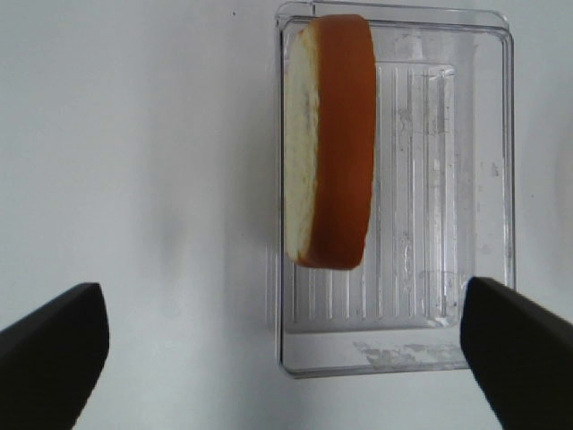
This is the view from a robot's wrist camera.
how far to strafe and how far to raise or lower to aim at the bread slice 0.6 inches right, then 2.3 inches up
